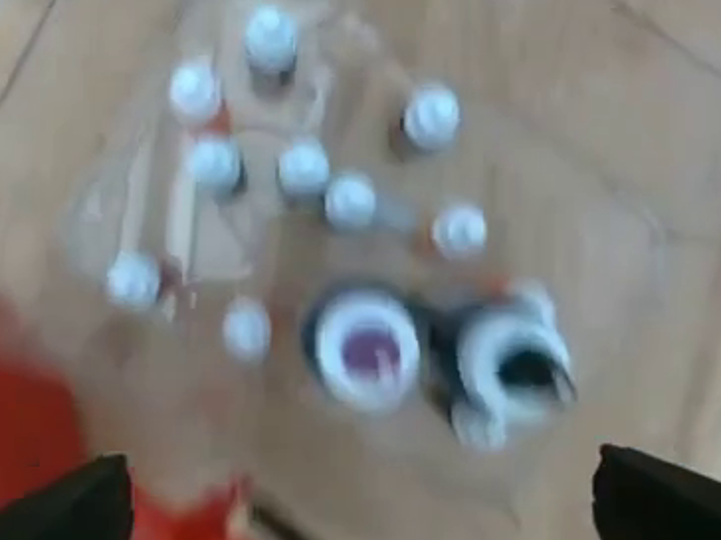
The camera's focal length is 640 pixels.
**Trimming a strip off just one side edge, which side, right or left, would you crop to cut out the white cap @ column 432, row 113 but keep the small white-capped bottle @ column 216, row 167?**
Right.

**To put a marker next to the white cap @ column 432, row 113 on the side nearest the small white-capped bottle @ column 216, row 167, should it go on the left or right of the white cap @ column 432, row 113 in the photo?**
Left.

